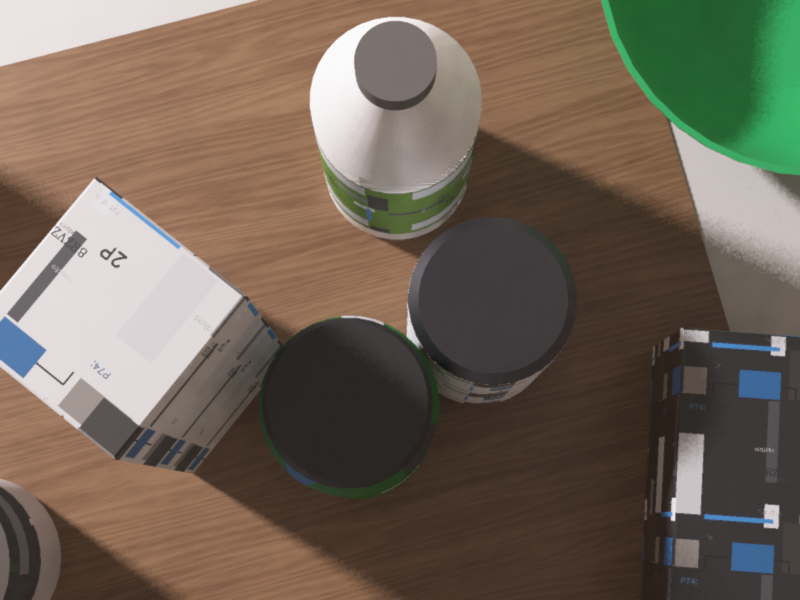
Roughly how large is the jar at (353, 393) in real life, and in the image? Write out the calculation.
Physical size ≈ 6.9 cm
Opposite edges: (315, 489), (382, 322)
Apparent size = sqrt((382 - 315)^2 + (489 - 322)^2) = 180 px
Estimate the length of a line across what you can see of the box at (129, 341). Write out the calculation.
Physical size ≈ 7.0 cm
Opposite edges: (66, 419), (197, 257)
Apparent size = sqrt((197 - 66)^2 + (419 - 257)^2) = 208 px
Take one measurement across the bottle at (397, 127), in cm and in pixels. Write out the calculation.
Physical size ≈ 6.5 cm
Opposite edges: (311, 111), (474, 143)
Apparent size = sqrt((474 - 311)^2 + (143 - 111)^2) = 166 px
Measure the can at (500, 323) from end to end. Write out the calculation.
Physical size ≈ 6.7 cm
Opposite edges: (448, 229), (532, 380)
Apparent size = sqrt((532 - 448)^2 + (380 - 229)^2) = 173 px
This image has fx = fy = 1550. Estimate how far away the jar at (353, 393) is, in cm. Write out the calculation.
Depth = focal length * physical size / apparent size = 1550 * 6.9 / 180 = 59.4 cm
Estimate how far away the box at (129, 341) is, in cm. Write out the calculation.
Depth = focal length * physical size / apparent size = 1550 * 7.0 / 208 = 52.2 cm
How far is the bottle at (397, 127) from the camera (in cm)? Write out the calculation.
Depth = focal length * physical size / apparent size = 1550 * 6.5 / 166 = 60.7 cm
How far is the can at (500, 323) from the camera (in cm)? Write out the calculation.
Depth = focal length * physical size / apparent size = 1550 * 6.7 / 173 = 60.0 cm
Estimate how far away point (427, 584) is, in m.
0.705
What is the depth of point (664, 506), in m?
0.655
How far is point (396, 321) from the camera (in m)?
0.721
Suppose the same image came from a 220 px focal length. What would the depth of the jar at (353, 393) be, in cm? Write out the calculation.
Depth = focal length * physical size / apparent size = 220 * 6.9 / 180 = 8.4 cm
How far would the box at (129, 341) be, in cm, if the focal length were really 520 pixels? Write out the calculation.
Depth = focal length * physical size / apparent size = 520 * 7.0 / 208 = 17.5 cm
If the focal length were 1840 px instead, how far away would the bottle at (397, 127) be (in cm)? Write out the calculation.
Depth = focal length * physical size / apparent size = 1840 * 6.5 / 166 = 72.0 cm
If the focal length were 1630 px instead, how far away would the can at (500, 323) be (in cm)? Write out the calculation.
Depth = focal length * physical size / apparent size = 1630 * 6.7 / 173 = 63.1 cm
